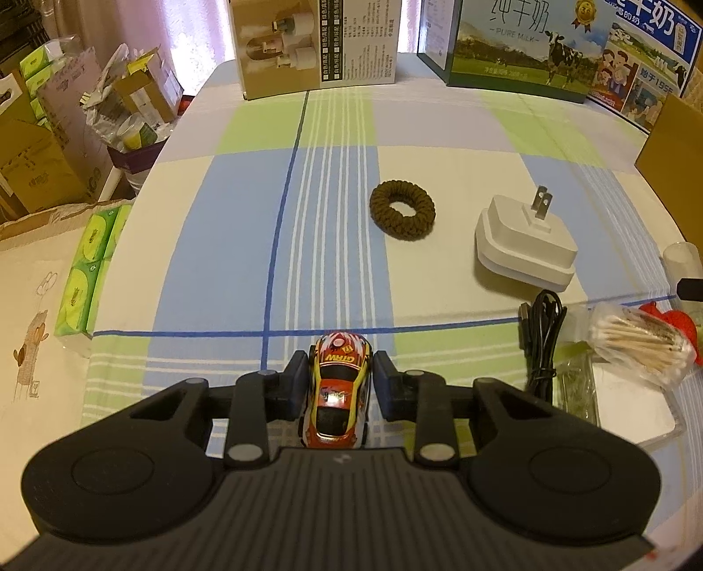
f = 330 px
(1) How far away does the checked tablecloth at pixel (219,247) sit from the point where this was shot in millimetres?
Solution: about 214 millimetres
(2) Give me the range from the camera to the white plug adapter at pixel (522,247). [millimetres]
Solution: about 166 millimetres
(3) depth from camera for the beige product box at pixel (316,45)
[millimetres]
Solution: about 287 millimetres
(4) Of the surface at (472,301) and the small toy car at pixel (336,395), which sits deeper in the scene?
Solution: the surface at (472,301)
(5) depth from camera for the surface at (260,39)
[millimetres]
Solution: about 266 millimetres
(6) How far do you reckon the surface at (513,399) is from the small toy car at pixel (336,395) in millimetres?
Solution: about 75 millimetres
